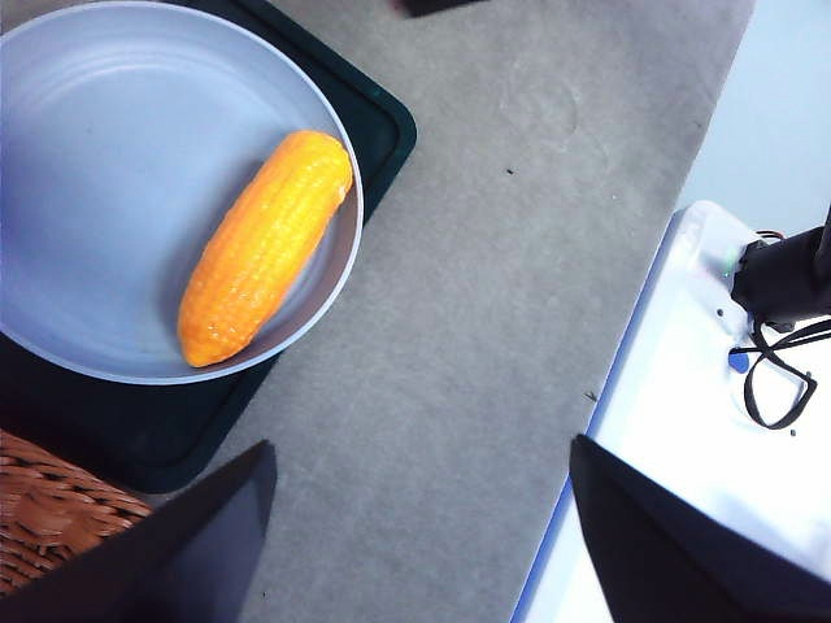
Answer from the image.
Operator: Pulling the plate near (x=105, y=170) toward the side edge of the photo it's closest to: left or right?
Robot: left
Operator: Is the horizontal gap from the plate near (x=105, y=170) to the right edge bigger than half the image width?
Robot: yes
